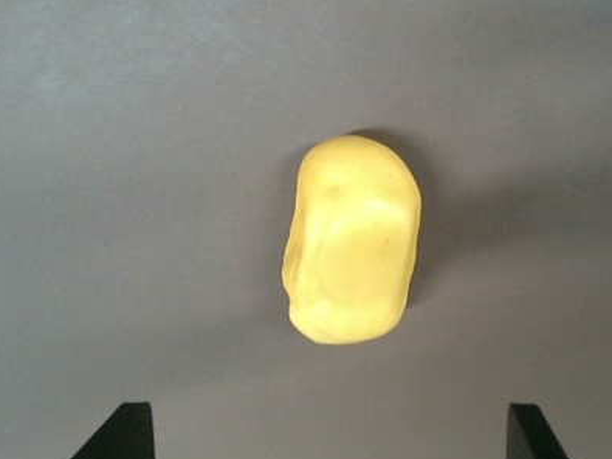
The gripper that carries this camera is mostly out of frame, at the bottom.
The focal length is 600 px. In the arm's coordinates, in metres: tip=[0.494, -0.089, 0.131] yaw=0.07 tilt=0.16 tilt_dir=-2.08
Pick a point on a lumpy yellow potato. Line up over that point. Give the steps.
Lumpy yellow potato: at (349, 264)
Spot straight below the gripper: (367, 298)
Error right in the image ≈ -0.008 m
Error up in the image ≈ 0.017 m
Image right, in the arm's axes = (cos(yaw), sin(yaw)) = (cos(0.07), sin(0.07)) = (0.998, 0.070)
Image up, in the arm's axes = (-sin(yaw), cos(yaw)) = (-0.070, 0.998)
Move = error right × image right + error up × image up = -0.008 × (0.998, 0.070) + 0.017 × (-0.070, 0.998) = (-0.009, 0.016) m
Goal = tip + move = (0.494, -0.089) + (-0.009, 0.016) = (0.485, -0.073) m
Length of the move = √((-0.009)² + 0.016²) = 0.018 m
Lined up already (within 0.02 m)? 0.018 < 0.02, so yes
